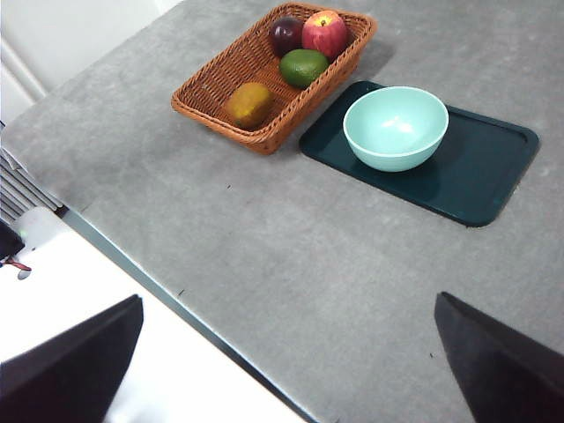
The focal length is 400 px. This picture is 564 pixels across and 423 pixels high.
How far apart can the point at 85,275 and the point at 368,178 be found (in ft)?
1.22

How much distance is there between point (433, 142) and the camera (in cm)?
43.7

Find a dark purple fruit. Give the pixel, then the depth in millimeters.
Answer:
(286,36), 611 millimeters

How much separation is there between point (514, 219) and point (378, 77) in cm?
29.8

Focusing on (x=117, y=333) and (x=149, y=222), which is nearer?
(x=117, y=333)

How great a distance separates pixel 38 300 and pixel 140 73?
1.478ft

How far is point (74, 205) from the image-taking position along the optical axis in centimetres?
57.4

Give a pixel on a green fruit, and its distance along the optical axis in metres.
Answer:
[303,65], 0.568 metres

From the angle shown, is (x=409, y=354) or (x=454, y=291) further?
(x=454, y=291)

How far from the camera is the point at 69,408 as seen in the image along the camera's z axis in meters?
0.09

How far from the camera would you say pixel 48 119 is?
2.356ft

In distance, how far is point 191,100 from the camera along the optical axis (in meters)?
0.59

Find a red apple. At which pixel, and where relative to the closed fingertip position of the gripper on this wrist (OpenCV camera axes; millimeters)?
[325,33], offset (52, -286, 456)

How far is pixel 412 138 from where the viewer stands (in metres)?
0.51

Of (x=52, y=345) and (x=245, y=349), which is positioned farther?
(x=245, y=349)

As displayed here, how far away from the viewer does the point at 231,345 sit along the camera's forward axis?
1.343 feet

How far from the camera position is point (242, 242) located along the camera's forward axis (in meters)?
0.48

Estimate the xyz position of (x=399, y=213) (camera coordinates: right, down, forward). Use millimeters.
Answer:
(128, 4, 462)

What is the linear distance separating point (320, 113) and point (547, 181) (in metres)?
0.30

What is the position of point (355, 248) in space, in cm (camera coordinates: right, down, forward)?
(7.5, 4.4, 44.6)
